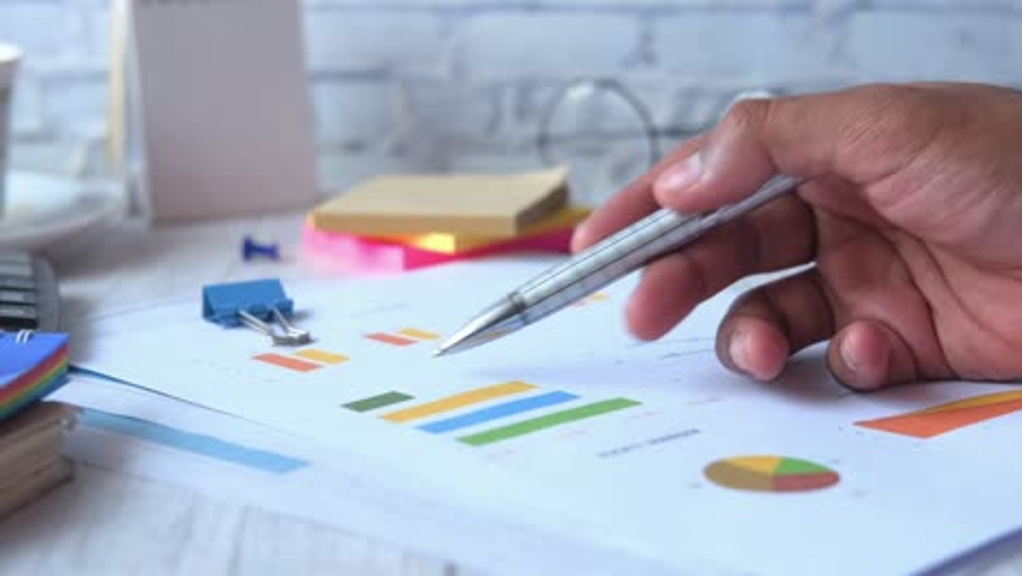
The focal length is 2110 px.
Query: Can you tell me which is farther away, the silver pen or the pink sticky note?
Result: The pink sticky note
Query: Depth to the blue binder clip near <254, 308>, please.
Result: 24.5 inches
Query: Measure the width of the silver pen from the image.
Result: 0.4 inches
